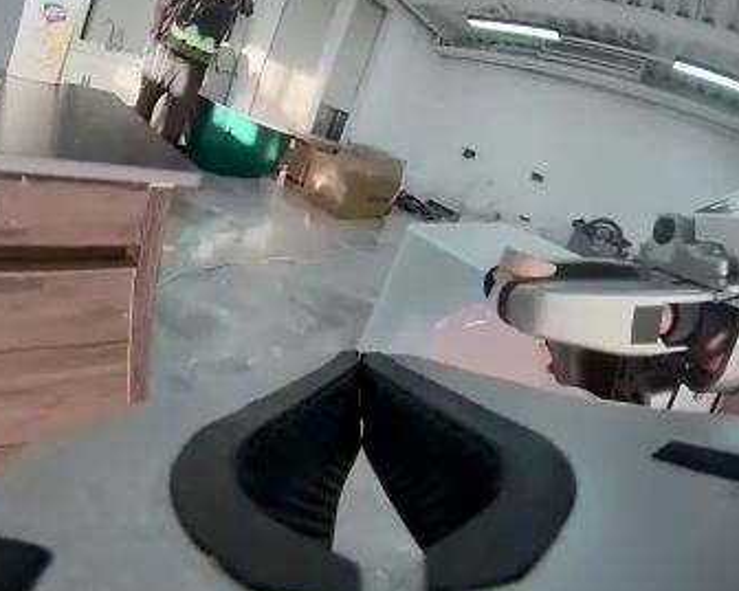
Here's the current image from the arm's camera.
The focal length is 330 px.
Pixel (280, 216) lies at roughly 2.39 m from the camera.
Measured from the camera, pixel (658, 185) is 3.24 m away.
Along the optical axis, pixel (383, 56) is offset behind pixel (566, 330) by 3.66 m.
